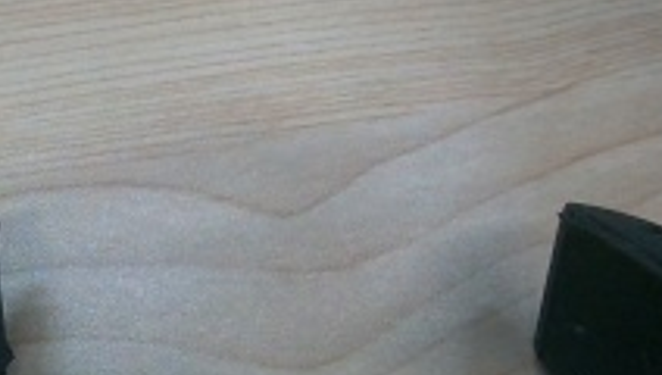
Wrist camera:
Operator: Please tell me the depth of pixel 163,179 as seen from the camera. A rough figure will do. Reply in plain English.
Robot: The camera's distance to pixel 163,179 comes out to 11 centimeters.
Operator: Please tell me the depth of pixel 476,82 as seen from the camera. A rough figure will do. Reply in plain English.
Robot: The camera's distance to pixel 476,82 comes out to 13 centimeters.
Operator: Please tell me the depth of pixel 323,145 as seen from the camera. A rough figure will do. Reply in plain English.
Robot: The camera's distance to pixel 323,145 comes out to 12 centimeters.
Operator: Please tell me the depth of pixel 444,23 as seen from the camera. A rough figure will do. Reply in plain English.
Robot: The camera's distance to pixel 444,23 comes out to 14 centimeters.
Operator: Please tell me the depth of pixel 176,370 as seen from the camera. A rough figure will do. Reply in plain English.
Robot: The camera's distance to pixel 176,370 comes out to 10 centimeters.
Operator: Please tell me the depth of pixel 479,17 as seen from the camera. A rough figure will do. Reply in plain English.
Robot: The camera's distance to pixel 479,17 comes out to 14 centimeters.
